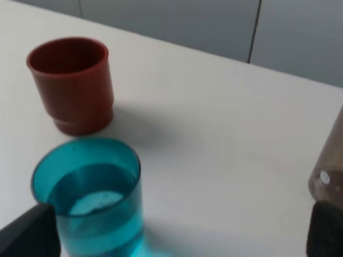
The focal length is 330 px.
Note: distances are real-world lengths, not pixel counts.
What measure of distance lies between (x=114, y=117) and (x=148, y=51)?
0.502 ft

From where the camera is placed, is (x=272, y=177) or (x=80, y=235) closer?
(x=80, y=235)

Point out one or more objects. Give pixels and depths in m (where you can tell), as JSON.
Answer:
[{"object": "teal cup", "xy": [88, 198]}, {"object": "red cup", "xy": [72, 82], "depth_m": 0.313}]

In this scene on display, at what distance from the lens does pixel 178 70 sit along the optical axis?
1.514 ft

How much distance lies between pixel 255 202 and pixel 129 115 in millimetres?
177

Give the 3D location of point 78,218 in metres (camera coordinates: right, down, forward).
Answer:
(-0.055, 0.052, 0.192)

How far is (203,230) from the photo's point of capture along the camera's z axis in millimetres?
285

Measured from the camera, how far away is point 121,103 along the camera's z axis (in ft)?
1.343

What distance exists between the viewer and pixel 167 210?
29.9 centimetres

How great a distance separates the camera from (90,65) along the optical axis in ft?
1.223

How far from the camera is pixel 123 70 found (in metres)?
0.461

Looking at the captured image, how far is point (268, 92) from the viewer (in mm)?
424

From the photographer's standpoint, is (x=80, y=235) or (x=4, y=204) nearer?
(x=80, y=235)

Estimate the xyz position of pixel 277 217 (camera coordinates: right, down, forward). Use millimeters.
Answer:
(94, 79, 295)

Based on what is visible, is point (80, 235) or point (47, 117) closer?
point (80, 235)

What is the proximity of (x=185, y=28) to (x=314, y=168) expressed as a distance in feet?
1.338

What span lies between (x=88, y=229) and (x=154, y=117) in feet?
0.678

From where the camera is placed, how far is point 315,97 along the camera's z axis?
418 millimetres
